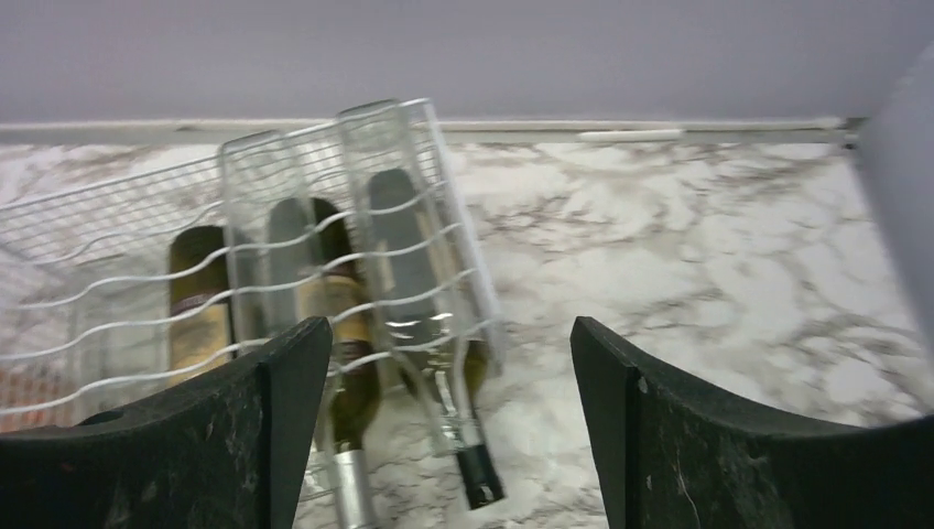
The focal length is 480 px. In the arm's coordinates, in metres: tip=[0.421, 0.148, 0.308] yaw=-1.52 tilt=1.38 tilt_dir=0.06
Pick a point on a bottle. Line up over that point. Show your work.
Bottle: at (328, 294)
Where the gripper would land: (475, 427)
Offset right in the image ~ -0.108 m
Offset up in the image ~ 0.099 m
Image right, in the arm's axes = (cos(yaw), sin(yaw)) = (cos(-1.52), sin(-1.52)) = (0.051, -0.999)
Image up, in the arm's axes = (-sin(yaw), cos(yaw)) = (0.999, 0.051)
Move = offset right * image right + offset up * image up = -0.108 * (0.051, -0.999) + 0.099 * (0.999, 0.051) = (0.093, 0.113) m
New position = tip + move = (0.421, 0.148) + (0.093, 0.113) = (0.514, 0.261) m
Length of the move = sqrt(0.093**2 + 0.113**2) = 0.146 m
Lined up before the move (within 0.02 m)? 0.146 >= 0.02, so no
